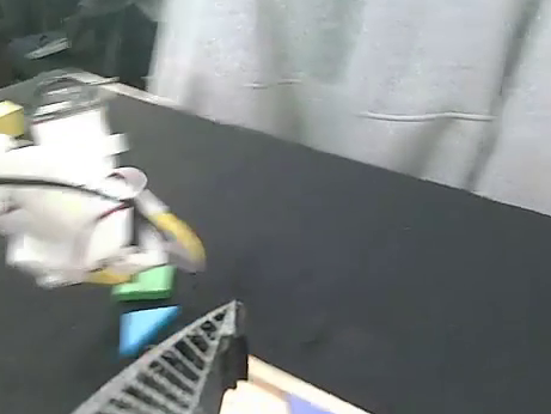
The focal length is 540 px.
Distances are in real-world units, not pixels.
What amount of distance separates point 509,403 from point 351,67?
1.389ft

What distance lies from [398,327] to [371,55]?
1.165ft

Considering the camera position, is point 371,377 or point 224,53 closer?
point 371,377

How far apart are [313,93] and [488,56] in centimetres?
20.2

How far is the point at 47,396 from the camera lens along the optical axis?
1.077ft

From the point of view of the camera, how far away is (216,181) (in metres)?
0.506

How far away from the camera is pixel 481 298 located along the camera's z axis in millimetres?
378

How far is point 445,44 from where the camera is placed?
1.905 ft

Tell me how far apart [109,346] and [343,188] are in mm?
240

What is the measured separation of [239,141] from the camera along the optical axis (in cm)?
55.8

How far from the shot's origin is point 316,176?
50.5cm

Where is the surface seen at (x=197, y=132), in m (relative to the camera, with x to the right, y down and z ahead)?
(-0.082, -0.079, 0.575)

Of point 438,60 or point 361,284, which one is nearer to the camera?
point 361,284

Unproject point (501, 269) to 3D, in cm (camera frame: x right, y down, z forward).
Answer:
(16.7, 4.7, 40.0)

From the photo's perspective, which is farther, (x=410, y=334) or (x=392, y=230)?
(x=392, y=230)

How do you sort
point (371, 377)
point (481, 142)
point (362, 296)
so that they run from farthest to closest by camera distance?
1. point (481, 142)
2. point (362, 296)
3. point (371, 377)

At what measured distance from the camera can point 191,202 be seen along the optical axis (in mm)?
480

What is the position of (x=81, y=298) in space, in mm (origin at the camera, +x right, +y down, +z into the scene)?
(-140, 66, 394)

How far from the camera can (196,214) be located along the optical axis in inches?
18.37

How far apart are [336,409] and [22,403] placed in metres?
0.187

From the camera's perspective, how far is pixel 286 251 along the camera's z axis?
42.6cm

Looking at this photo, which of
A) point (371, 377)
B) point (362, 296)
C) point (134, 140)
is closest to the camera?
point (371, 377)

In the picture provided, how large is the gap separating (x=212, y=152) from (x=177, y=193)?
0.071m
